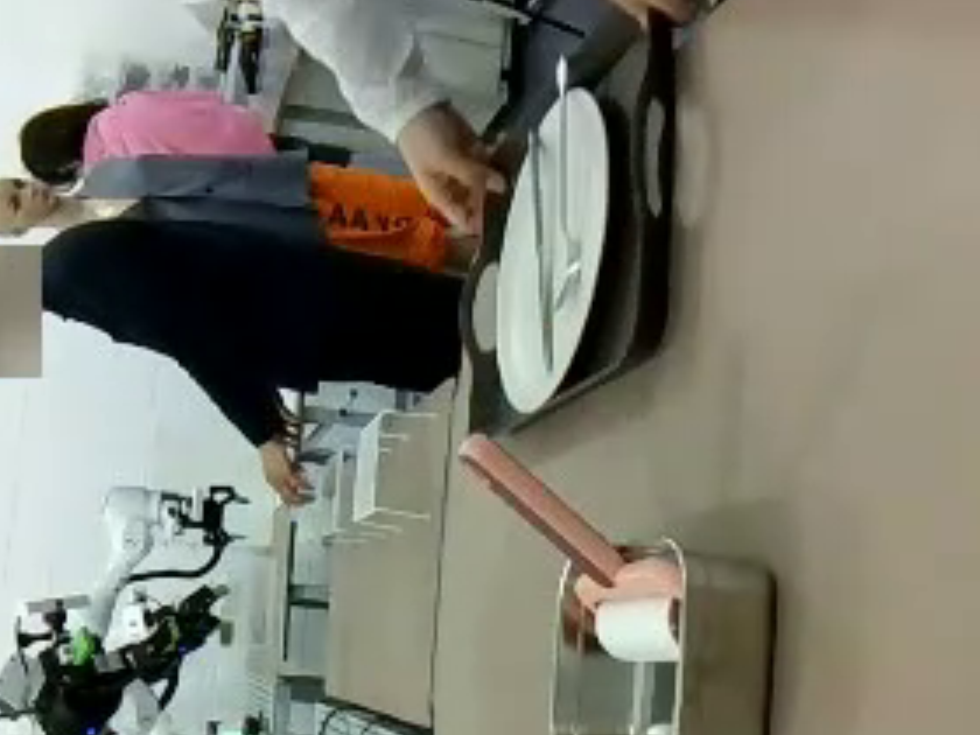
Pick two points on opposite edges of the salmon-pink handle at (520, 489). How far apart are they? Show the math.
Real size ≈ 10.8 cm
Opposite edges: (465, 439), (616, 575)
Size in pixels = √((616 - 465)² + (575 - 439)²) = 203 px
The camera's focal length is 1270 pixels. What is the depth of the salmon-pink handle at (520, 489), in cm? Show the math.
Depth = focal length · real size / size in pixels = 1270 · 10.8 / 203 = 67.6 cm
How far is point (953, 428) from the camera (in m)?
0.50
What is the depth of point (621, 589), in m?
0.68
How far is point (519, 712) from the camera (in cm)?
100.9
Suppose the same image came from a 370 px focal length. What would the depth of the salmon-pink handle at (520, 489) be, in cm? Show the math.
Depth = focal length · real size / size in pixels = 370 · 10.8 / 203 = 19.7 cm
